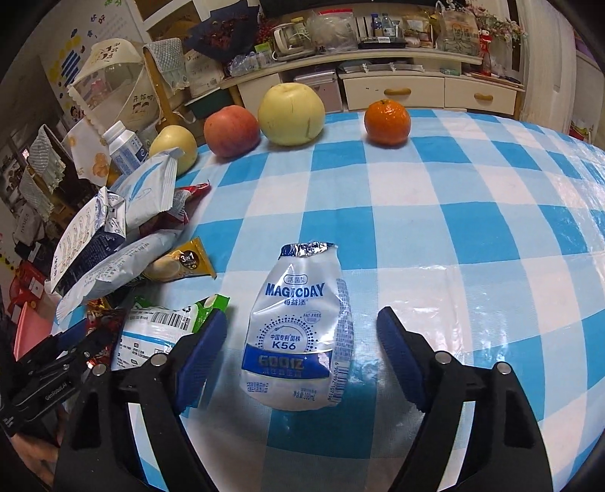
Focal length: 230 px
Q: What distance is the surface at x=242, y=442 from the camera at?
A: 95 millimeters
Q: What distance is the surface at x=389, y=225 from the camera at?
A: 160 millimeters
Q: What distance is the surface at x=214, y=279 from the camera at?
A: 171 millimeters
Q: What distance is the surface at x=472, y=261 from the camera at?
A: 125 millimeters
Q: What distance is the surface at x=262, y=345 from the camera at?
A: 111 millimeters
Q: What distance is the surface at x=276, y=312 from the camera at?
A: 120 millimeters
